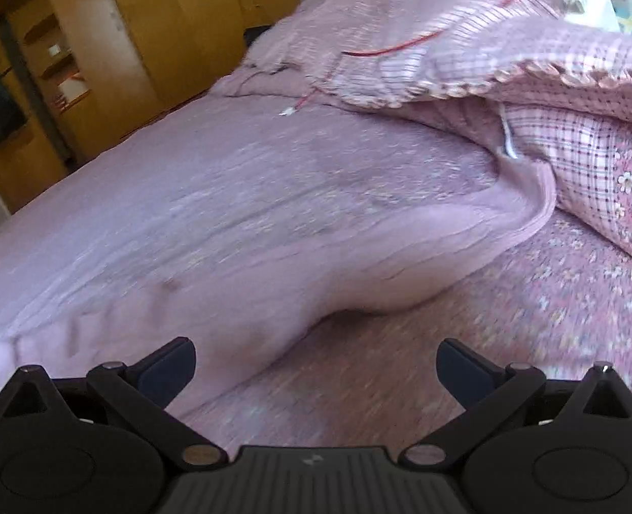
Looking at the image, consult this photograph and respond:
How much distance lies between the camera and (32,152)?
2.479m

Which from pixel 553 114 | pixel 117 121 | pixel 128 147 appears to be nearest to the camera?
pixel 553 114

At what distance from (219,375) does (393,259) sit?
12.5cm

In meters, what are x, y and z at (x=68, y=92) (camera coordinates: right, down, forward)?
(-1.877, -1.239, 2.220)

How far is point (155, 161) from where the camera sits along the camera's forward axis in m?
0.668

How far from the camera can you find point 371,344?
19.7cm

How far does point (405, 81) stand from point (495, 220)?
157 millimetres

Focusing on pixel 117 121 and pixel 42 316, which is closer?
pixel 42 316

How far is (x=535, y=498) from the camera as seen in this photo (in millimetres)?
40

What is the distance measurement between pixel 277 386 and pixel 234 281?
0.100m

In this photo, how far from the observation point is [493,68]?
0.198 metres

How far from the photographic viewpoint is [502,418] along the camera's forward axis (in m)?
0.064

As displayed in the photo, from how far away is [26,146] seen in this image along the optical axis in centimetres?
243.7

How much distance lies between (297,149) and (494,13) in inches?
10.63

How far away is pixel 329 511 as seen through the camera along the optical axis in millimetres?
44

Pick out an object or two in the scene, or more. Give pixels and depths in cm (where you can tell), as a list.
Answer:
- red cable (397,44)
- bed (569,316): 16.0 cm

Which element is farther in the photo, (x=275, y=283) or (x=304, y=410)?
(x=275, y=283)

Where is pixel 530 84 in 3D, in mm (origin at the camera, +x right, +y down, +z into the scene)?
(129, -103, 184)
